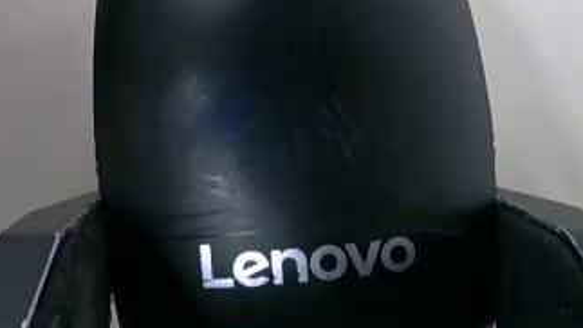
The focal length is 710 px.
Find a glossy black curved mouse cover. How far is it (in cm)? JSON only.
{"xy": [291, 112], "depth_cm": 8.5}
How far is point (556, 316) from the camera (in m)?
0.073
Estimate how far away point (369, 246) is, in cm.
8.2
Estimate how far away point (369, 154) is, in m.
0.084
